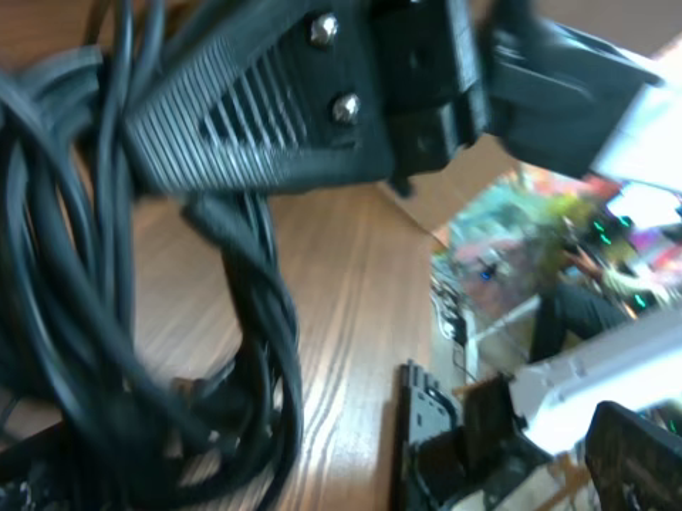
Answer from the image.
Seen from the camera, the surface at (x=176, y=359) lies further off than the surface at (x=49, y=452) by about 32.4 centimeters.
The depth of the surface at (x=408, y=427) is 51.0 centimeters.
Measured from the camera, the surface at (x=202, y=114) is 9.9 centimeters away.
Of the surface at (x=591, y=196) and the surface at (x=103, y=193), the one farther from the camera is the surface at (x=591, y=196).
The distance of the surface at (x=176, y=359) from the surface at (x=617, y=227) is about 235.1 centimeters.
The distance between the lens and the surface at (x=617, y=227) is 218.5 centimeters.
